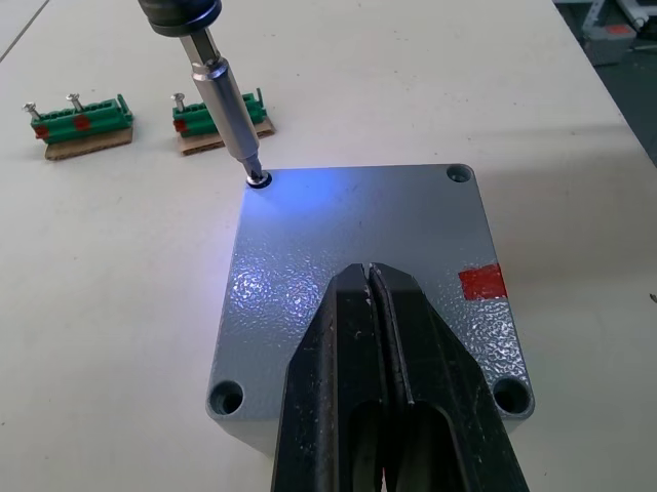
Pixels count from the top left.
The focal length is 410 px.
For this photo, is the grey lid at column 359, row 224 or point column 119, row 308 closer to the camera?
It looks like the grey lid at column 359, row 224 is nearer.
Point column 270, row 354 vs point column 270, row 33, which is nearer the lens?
Point column 270, row 354 is in front.
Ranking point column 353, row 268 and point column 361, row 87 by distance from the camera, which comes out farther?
Point column 361, row 87 is further.
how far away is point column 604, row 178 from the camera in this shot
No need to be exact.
It's 198 mm away.
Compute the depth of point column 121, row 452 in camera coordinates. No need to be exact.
I'd say 134 mm.
